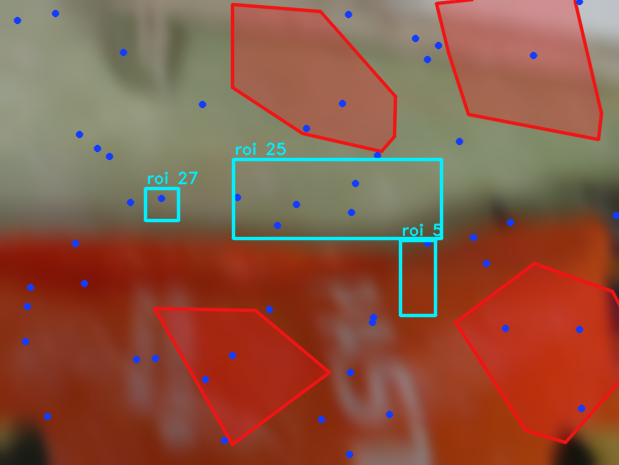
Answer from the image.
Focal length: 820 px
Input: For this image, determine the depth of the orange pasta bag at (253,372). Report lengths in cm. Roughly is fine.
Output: Around 17 cm.
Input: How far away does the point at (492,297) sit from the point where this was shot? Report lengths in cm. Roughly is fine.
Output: Around 19 cm.
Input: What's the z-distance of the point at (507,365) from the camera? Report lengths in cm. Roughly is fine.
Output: Around 17 cm.
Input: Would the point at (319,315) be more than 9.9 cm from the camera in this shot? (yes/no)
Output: Yes.
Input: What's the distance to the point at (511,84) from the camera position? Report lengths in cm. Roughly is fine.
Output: Around 28 cm.
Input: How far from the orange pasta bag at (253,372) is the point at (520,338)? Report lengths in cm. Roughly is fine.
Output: Around 6 cm.
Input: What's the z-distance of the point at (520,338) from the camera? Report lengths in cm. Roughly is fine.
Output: Around 18 cm.
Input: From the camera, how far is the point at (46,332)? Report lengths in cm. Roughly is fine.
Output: Around 17 cm.
